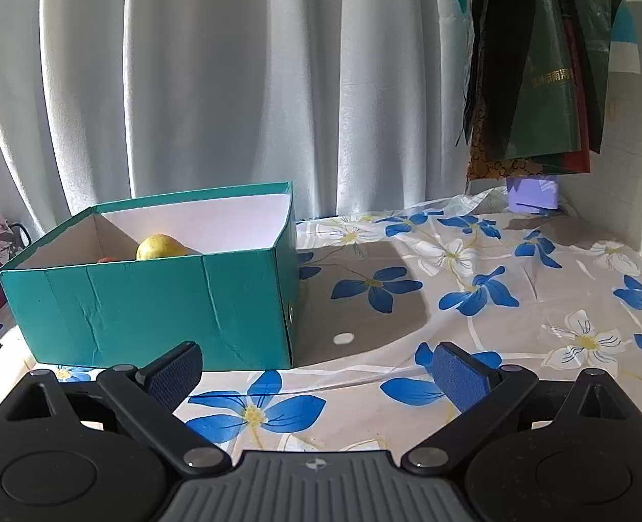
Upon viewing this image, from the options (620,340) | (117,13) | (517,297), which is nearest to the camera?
(620,340)

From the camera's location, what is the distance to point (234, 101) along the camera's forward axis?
54.9 cm

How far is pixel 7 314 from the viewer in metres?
0.405

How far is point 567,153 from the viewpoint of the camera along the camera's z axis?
0.350m

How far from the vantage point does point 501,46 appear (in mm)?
340

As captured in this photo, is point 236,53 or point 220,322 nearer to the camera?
point 220,322

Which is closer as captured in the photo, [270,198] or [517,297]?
[517,297]

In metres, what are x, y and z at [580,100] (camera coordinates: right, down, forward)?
(0.276, -0.168, 0.308)

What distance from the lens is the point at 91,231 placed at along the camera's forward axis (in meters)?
0.455

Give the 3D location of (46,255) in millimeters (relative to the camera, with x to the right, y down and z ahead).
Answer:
(-313, -5, 355)

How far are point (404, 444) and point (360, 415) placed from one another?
0.041m

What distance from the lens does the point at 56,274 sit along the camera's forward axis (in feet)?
0.874

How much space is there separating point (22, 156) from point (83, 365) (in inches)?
17.80

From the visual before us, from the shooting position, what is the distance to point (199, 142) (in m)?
0.563

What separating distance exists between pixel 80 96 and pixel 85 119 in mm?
40

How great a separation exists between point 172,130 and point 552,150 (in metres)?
0.524

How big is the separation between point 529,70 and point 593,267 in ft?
0.871

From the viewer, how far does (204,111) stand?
54.2 centimetres

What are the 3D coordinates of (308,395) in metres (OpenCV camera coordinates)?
(-0.009, 0.104, 0.282)

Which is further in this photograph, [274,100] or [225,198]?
[274,100]

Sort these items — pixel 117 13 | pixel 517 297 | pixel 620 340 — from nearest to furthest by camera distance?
pixel 620 340, pixel 517 297, pixel 117 13

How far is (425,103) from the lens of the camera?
1.844 feet

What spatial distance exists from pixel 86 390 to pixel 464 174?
66.9cm
